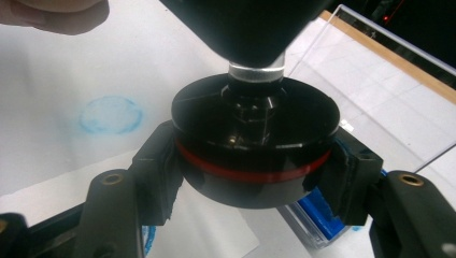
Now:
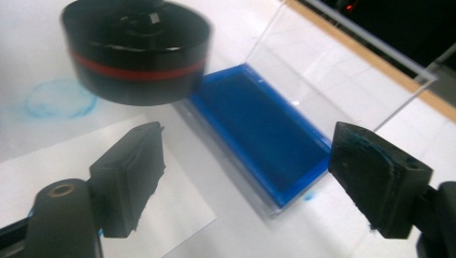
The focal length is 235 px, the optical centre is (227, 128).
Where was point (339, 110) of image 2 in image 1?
[386, 131]
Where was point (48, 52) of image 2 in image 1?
[100, 69]
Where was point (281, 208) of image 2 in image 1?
[329, 239]
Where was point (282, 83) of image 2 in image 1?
hidden
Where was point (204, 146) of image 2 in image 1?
hidden
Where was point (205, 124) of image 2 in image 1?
hidden
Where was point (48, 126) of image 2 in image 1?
[99, 141]
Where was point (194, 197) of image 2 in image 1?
[236, 221]
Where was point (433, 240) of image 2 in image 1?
on the gripper
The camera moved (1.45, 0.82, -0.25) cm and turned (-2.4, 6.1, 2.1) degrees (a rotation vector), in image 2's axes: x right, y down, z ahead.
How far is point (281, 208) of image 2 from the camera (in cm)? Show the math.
In image 1: (329, 239)
Lens distortion: small
With the camera's turn undone = (329, 239) rotated by (2.4, -6.1, -2.1) degrees = (303, 220)
Parallax in x = 303 - 281 = 22 px
Pixels from centre = 303 - 227 = 76 px
Depth = (focal length × move right - pixels from centre × move ahead) / parallax = (235 × 1.45 - 76 × (-0.25)) / 22 = (340.75 - (-19)) / 22 = 359.75 / 22 = 16.4 cm
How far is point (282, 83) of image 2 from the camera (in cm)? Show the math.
In image 1: hidden, so can't triangulate
Depth ≈ 27.1 cm
